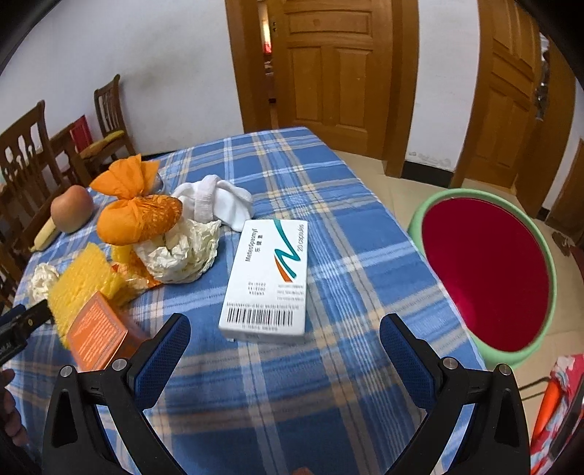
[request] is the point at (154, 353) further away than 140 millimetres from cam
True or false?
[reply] False.
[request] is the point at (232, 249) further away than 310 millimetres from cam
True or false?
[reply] False.
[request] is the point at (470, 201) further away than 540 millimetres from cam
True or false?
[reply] False.
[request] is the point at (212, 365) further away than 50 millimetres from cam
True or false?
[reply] True.
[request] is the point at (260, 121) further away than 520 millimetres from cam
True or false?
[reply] True.
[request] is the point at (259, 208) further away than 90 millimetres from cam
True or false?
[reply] True.
